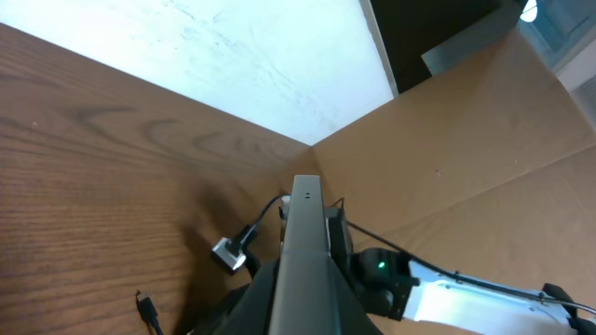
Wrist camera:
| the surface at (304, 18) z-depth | 527 mm. |
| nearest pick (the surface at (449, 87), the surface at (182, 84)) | The surface at (182, 84). |
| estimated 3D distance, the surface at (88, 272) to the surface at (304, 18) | 482 mm. |
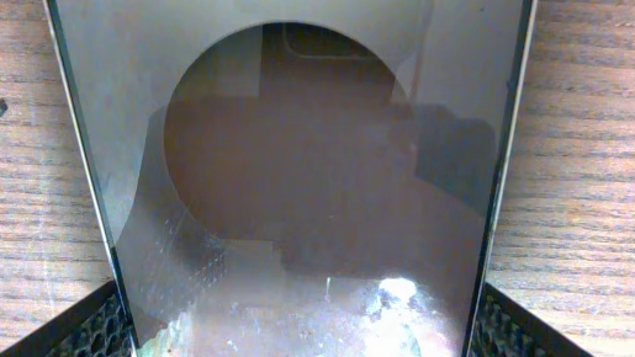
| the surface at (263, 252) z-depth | 88 mm. |
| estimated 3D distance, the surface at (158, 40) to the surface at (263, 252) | 48 mm. |
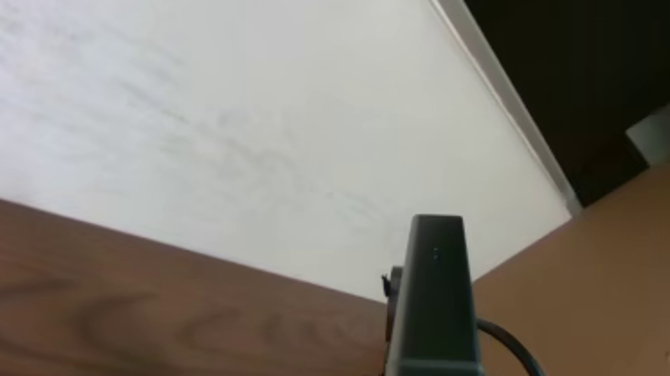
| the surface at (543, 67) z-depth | 736 mm. |
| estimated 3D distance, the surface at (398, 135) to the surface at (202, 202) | 214 mm. |
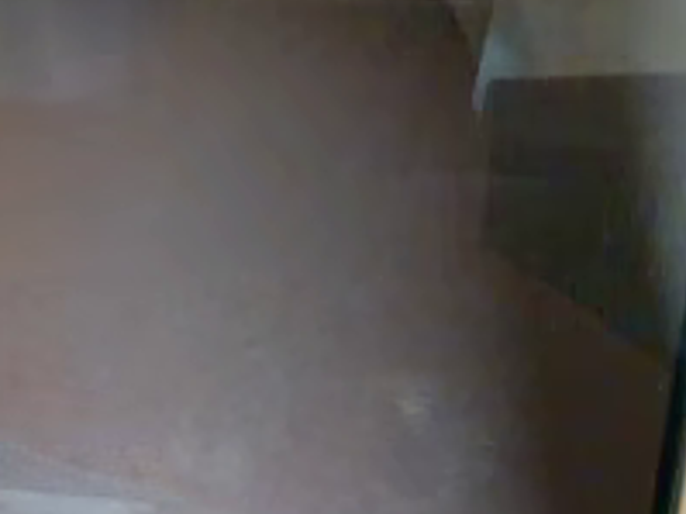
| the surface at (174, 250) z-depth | 80 mm. |
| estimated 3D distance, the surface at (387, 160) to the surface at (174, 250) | 16 mm. |
